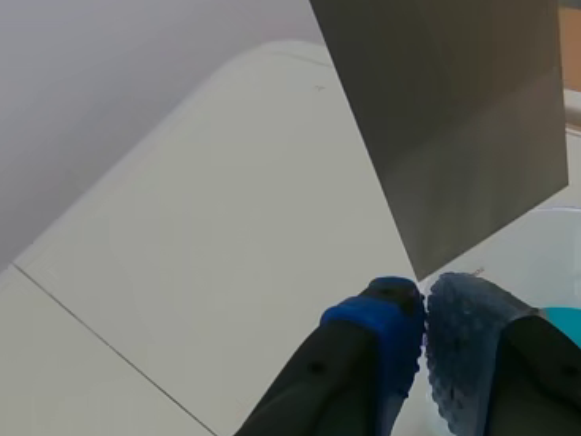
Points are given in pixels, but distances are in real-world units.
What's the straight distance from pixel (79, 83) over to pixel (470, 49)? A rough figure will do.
Approx. 59cm.
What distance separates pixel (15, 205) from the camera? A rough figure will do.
Approx. 64cm.
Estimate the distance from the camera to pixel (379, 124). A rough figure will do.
Approx. 12cm.
